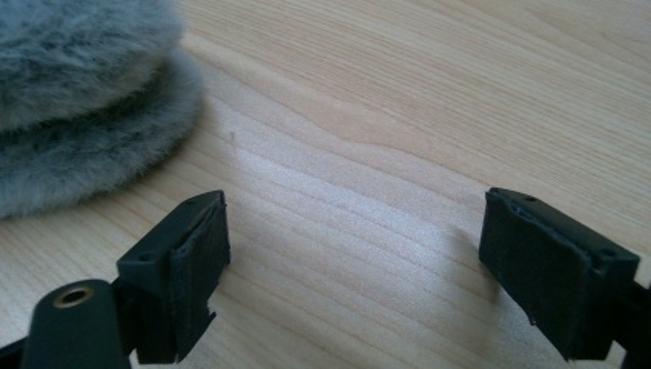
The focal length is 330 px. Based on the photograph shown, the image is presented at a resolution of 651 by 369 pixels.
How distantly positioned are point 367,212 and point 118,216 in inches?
3.25

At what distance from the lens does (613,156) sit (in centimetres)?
12.2

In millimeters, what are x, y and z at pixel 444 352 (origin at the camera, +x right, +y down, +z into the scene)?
(33, 46, 91)

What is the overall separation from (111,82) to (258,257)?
0.210 feet

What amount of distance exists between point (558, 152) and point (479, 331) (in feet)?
0.243

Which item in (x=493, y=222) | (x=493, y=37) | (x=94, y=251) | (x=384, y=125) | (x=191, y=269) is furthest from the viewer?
(x=493, y=37)

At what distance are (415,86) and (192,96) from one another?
8.7cm

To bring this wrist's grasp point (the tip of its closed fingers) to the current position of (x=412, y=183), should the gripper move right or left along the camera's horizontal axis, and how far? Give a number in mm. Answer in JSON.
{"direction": "right", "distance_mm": 22}

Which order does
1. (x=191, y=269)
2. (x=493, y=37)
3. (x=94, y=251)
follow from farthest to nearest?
(x=493, y=37) → (x=94, y=251) → (x=191, y=269)

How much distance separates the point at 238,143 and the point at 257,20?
0.238 feet

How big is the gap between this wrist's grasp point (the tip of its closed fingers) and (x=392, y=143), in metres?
0.030

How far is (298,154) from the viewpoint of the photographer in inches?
4.81

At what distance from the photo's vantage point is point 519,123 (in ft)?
0.424

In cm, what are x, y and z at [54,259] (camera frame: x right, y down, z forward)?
(-8.4, 2.3, 10.3)

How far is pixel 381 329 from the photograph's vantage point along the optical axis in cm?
9.4

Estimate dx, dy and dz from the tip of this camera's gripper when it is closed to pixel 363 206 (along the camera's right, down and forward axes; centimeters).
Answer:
(0.4, 0.1, 0.0)

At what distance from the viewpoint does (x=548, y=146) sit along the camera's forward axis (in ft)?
0.407

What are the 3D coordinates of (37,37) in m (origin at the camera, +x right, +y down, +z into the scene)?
(-0.070, -0.036, 0.081)

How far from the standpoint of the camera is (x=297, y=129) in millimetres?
128

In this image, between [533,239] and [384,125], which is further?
[384,125]

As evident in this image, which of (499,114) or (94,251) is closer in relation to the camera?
(94,251)

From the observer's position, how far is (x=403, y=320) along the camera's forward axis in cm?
9.5

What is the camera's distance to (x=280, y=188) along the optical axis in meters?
0.115

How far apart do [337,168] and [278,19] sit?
88 millimetres

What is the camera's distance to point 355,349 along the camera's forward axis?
0.091 metres

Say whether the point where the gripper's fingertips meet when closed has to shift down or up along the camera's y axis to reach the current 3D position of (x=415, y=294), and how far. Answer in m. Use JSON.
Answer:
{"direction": "down", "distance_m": 0.026}
